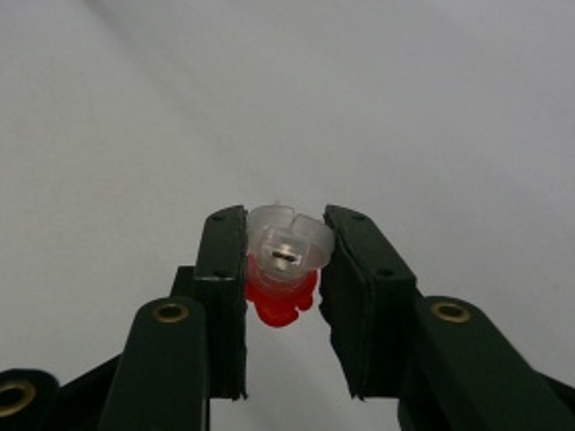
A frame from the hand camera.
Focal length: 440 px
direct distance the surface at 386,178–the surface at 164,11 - 16.8 cm
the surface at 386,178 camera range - 20.0 cm
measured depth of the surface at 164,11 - 25.6 cm
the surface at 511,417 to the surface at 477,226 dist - 15.0 cm
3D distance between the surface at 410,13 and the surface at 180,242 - 20.1 cm
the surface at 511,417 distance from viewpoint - 5.1 cm
